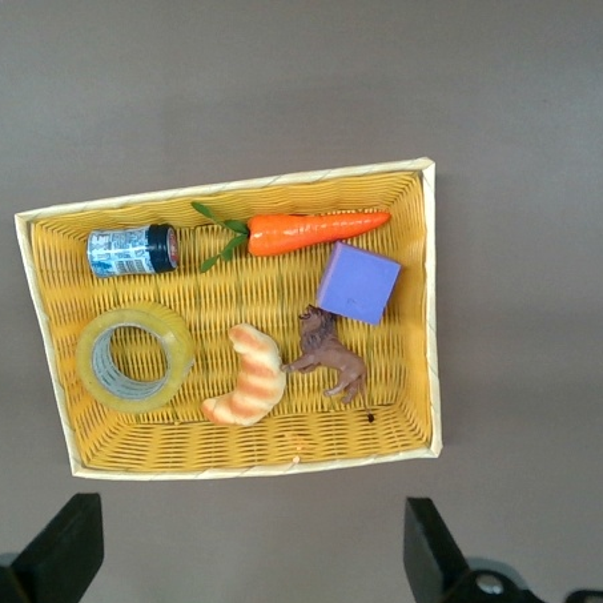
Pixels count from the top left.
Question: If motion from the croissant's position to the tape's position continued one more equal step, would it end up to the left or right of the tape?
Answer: left

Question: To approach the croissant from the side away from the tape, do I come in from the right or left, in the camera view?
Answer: right

